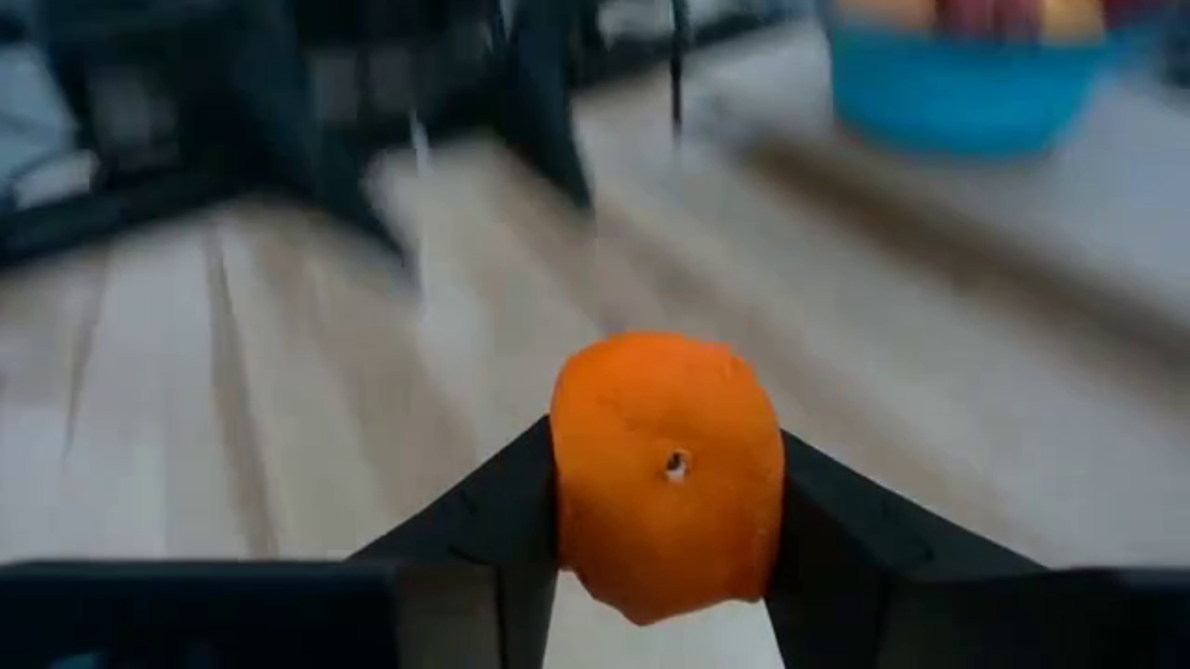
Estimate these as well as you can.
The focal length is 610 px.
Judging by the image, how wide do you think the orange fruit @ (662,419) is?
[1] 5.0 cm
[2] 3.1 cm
[2] 3.1 cm
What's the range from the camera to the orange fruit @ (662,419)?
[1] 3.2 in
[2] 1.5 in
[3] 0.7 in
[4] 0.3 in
[1] 3.2 in
